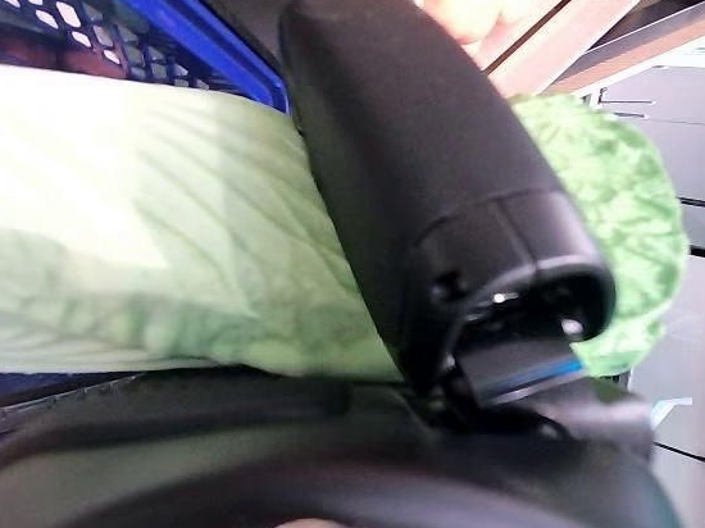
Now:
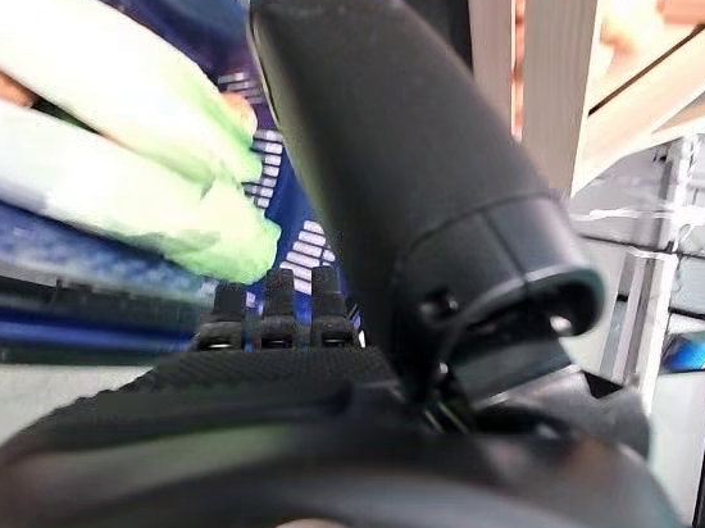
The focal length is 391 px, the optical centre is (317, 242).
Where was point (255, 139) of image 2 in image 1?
hidden
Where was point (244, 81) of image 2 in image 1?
hidden
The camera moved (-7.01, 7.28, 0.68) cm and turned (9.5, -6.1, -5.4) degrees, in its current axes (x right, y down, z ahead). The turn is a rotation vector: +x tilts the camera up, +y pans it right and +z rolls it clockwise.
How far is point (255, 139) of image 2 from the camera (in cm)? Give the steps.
Same point in image 1: hidden, so can't triangulate
Depth ~ 40.0 cm
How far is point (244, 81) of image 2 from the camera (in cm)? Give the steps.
Same point in image 1: hidden, so can't triangulate
Depth ~ 36.4 cm
